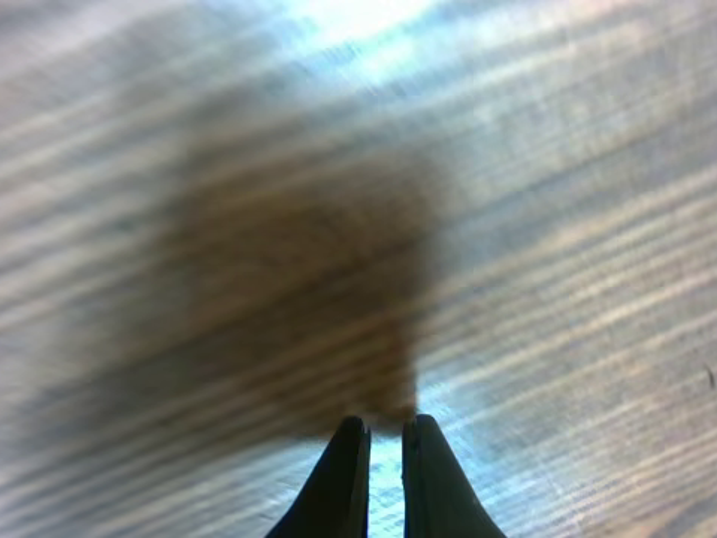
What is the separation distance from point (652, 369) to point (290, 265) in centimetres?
8.2

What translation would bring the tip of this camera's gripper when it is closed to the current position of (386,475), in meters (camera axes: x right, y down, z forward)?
(0.003, 0.011, 0.009)

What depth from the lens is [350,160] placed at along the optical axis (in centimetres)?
8.8

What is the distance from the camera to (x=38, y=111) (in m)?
0.082

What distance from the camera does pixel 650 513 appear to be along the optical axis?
0.114 meters

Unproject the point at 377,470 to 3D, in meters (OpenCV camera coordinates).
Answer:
(0.004, 0.043, 0.104)

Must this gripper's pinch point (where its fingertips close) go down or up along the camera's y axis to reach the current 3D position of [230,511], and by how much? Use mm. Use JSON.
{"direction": "down", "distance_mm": 18}

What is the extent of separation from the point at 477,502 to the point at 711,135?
85 millimetres

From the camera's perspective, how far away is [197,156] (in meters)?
0.086

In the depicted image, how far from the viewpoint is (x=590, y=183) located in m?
0.093

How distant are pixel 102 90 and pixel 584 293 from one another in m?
0.098

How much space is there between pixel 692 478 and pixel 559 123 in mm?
92

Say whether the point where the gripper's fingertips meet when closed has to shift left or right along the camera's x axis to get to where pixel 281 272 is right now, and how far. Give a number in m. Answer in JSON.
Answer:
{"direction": "left", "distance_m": 0.018}

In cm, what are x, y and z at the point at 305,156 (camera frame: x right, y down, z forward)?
(-0.9, -2.0, 8.8)

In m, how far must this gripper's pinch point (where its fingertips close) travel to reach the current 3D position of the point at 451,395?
0.019

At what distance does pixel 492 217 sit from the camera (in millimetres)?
93

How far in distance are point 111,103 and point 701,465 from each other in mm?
148

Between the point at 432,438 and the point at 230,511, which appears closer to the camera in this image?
the point at 432,438

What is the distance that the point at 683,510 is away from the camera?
11.4 centimetres

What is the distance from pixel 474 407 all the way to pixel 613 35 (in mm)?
78

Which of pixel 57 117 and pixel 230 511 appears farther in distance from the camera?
pixel 230 511

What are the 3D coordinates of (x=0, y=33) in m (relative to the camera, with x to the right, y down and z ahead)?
(-0.057, -0.038, 0.079)

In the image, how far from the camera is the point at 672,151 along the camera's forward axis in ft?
0.304

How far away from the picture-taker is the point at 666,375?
0.105 metres
